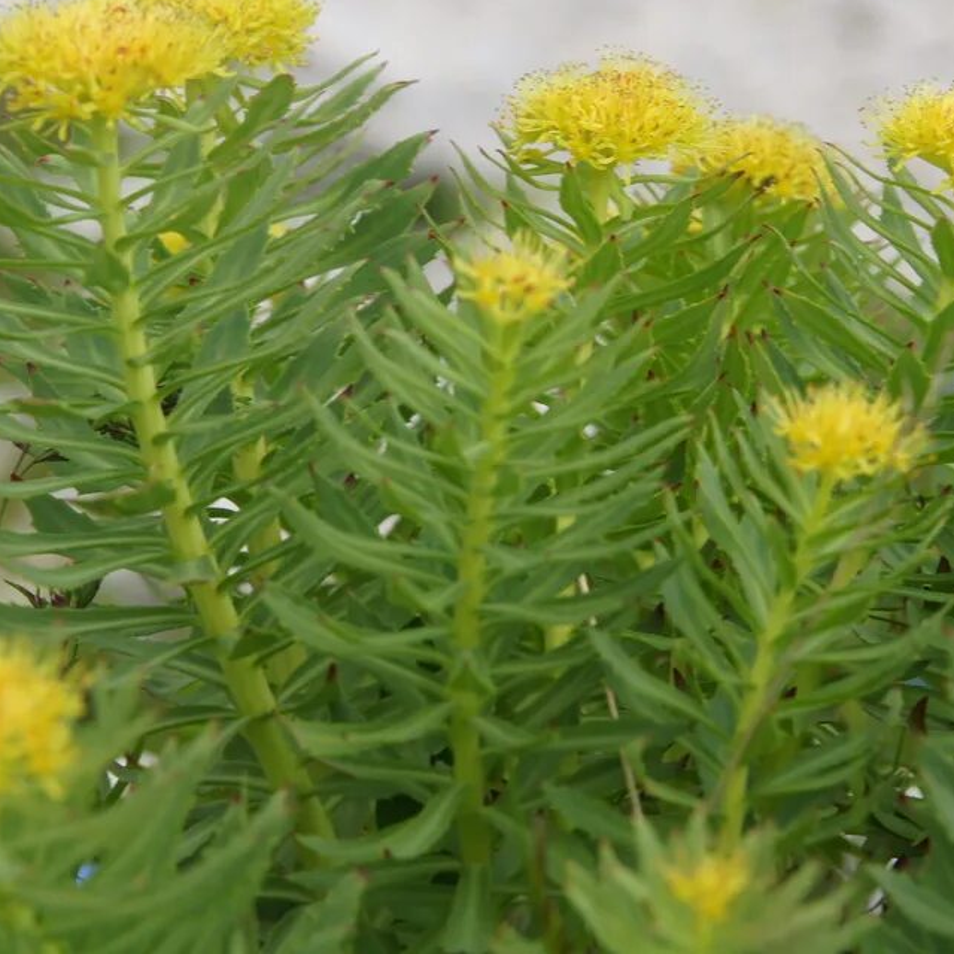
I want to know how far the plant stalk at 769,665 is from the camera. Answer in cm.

49.9

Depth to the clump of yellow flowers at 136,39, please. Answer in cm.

52.3

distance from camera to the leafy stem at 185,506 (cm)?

53.9

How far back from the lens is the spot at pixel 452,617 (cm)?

50.6

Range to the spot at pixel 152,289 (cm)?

53.6

